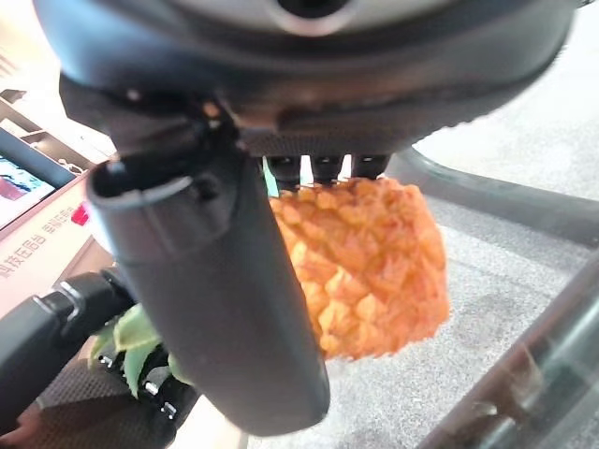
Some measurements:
Give me the range from the camera to the spot at [234, 58].
A) 7.5 cm B) 4.3 cm C) 13.2 cm
B
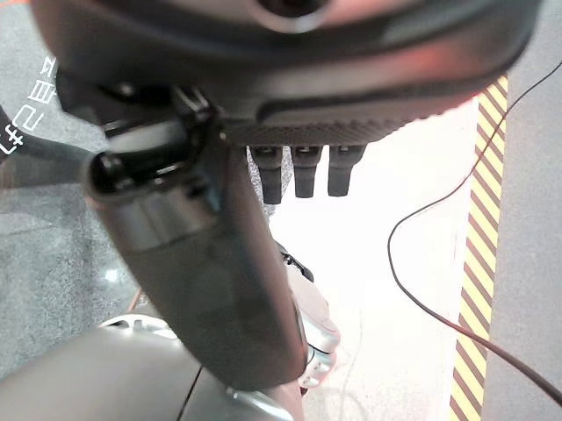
Give me the range from the camera to the spot at [112, 241].
A) 24.4 cm B) 6.0 cm C) 12.1 cm
B
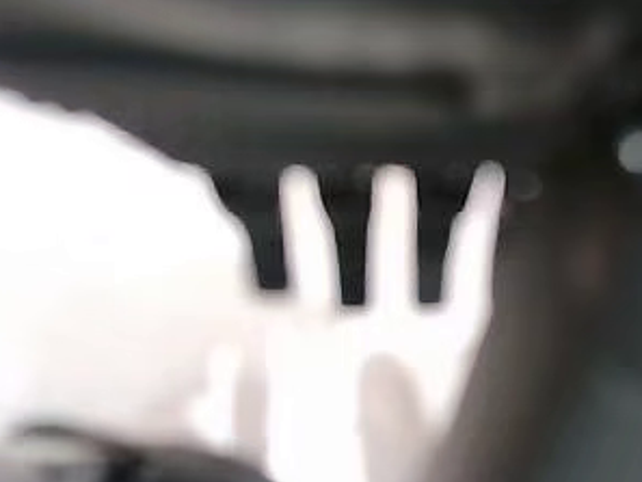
Give me the range from the camera to the spot at [362, 178].
A) 17.5 cm B) 29.3 cm
A
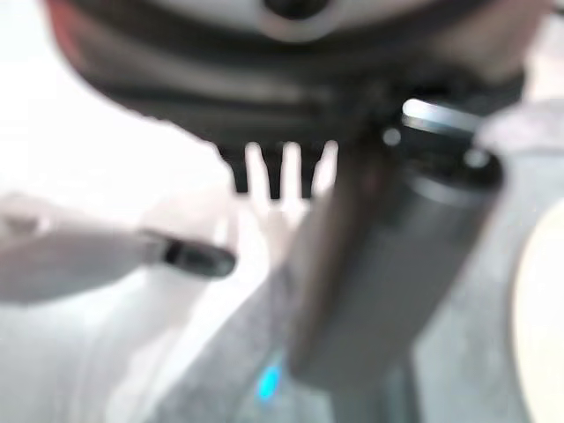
Give me the range from the camera to the spot at [340, 210].
A) 10.9 cm B) 7.0 cm
B
